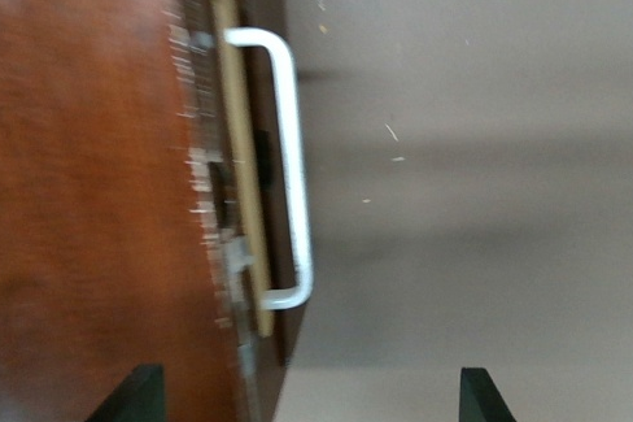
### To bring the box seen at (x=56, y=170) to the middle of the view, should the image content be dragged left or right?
right

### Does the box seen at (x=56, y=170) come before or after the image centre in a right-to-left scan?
after

